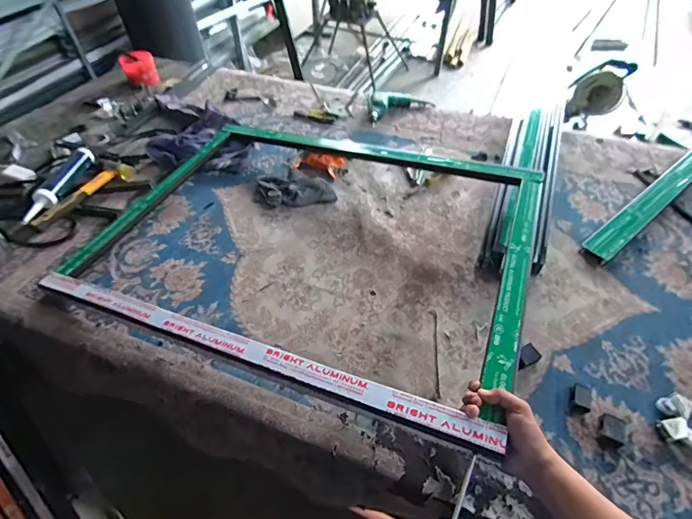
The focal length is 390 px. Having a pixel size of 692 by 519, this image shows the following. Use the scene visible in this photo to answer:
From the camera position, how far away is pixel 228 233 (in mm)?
981

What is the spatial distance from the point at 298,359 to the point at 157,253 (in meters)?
0.524

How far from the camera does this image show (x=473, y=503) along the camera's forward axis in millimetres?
585

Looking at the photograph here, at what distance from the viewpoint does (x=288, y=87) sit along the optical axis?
61.89 inches

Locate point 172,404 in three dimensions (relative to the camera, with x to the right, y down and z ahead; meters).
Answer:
(-0.334, 0.280, 0.745)

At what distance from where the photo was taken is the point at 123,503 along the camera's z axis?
4.018ft

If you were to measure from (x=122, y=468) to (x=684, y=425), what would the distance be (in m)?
1.484

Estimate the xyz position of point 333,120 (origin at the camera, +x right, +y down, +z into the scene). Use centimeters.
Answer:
(-4.4, -48.1, 133.5)

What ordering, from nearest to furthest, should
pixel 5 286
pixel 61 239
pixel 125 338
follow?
1. pixel 125 338
2. pixel 5 286
3. pixel 61 239

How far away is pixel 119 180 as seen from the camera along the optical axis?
1115mm

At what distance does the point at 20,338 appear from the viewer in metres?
0.904

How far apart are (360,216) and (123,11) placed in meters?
1.592

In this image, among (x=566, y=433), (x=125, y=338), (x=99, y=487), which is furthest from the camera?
(x=99, y=487)

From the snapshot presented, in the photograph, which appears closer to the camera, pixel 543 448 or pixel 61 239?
pixel 543 448

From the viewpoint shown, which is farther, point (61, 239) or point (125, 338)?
point (61, 239)

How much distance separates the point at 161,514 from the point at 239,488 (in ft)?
0.823

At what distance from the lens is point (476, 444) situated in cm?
49.5

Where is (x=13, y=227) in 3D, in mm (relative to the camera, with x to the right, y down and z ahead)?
(-882, -86, 1023)

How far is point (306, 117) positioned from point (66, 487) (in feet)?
4.530

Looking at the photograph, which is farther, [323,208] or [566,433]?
[323,208]

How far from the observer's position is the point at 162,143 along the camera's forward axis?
48.00 inches

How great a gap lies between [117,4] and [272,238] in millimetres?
1542

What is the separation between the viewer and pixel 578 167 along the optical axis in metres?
1.194
